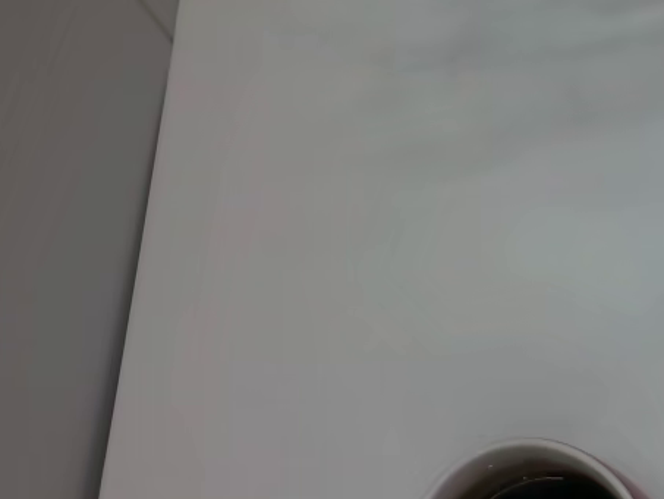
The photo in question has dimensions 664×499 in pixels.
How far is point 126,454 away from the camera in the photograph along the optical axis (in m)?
0.473

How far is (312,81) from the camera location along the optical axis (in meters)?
0.546

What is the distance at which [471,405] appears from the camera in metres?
0.406

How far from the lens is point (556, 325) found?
407 mm

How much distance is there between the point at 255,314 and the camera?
48.1 cm

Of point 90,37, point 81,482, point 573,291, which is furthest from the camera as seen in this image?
point 90,37

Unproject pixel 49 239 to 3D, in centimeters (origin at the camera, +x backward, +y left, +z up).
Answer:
(-47.2, 14.7, 0.5)

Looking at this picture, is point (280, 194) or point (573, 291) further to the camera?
point (280, 194)

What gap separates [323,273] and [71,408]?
5.82 inches

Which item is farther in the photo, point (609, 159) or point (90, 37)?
point (90, 37)

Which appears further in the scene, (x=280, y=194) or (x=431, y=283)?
(x=280, y=194)

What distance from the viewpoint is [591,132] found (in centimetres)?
44.7

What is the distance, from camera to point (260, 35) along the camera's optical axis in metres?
0.585

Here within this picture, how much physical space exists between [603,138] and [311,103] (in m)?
0.178

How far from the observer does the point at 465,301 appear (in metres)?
0.432

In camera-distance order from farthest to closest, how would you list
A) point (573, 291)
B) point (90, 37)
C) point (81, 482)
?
1. point (90, 37)
2. point (81, 482)
3. point (573, 291)

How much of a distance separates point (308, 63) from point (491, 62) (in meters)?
0.119

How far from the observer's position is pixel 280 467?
43.2cm

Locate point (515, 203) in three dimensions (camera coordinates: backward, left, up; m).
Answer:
(-0.446, -0.092, 0.023)

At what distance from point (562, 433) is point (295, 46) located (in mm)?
303

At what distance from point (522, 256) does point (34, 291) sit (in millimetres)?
244

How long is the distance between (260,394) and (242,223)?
0.107 metres

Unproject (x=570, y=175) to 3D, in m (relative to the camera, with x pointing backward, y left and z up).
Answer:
(-0.441, -0.118, 0.037)
